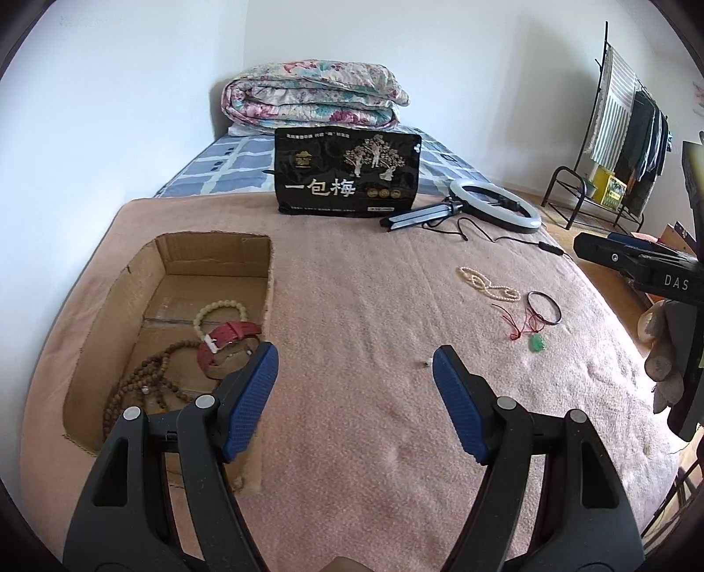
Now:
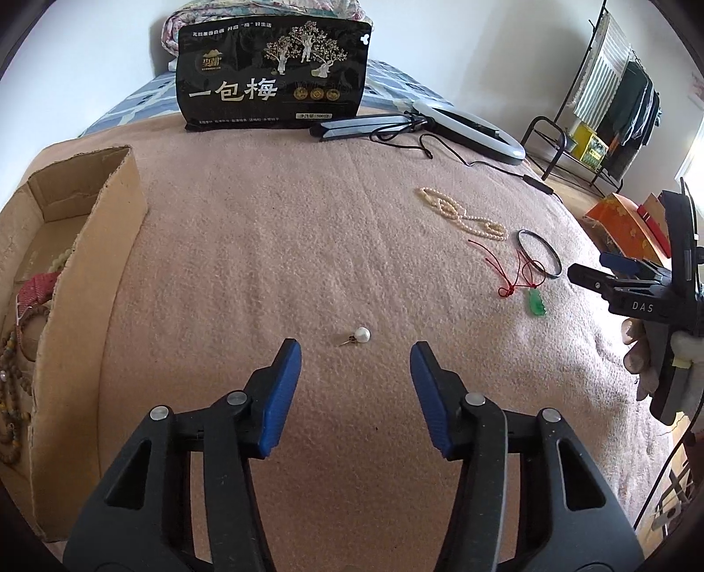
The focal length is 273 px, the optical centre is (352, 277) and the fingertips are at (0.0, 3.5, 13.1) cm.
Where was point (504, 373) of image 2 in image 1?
[512, 384]
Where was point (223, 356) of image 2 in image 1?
[355, 374]
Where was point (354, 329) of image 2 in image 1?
[426, 359]
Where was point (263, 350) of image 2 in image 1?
[377, 371]
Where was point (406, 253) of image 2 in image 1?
[452, 315]
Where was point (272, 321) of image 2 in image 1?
[380, 356]
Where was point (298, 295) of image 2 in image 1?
[393, 341]
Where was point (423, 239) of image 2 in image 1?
[462, 305]
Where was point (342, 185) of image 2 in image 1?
[409, 269]
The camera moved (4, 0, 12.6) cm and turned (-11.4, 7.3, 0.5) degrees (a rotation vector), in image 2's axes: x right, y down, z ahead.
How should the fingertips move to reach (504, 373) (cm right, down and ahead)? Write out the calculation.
Match in image 1: (512, 384)
Lens distortion: too large to triangulate
Depth by eye: about 15.4 cm
Right of the camera: about 10.1 cm
Down from the camera: about 6.5 cm
From the fingertips = (right, down, depth) - fingertips = (10.1, 6.5, 15.4) - (0.0, 3.5, 13.1) = (10.1, 3.0, 2.3) cm
Between the fingers? no
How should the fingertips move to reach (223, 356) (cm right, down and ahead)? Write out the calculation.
Match in image 1: (355, 374)
Lens distortion: too large to triangulate
Depth by eye: about 12.9 cm
Right of the camera: about -6.9 cm
Down from the camera: about 4.2 cm
From the fingertips = (right, down, depth) - fingertips = (-6.9, 4.2, 12.9) - (0.0, 3.5, 13.1) = (-6.9, 0.7, -0.2) cm
Between the fingers? no
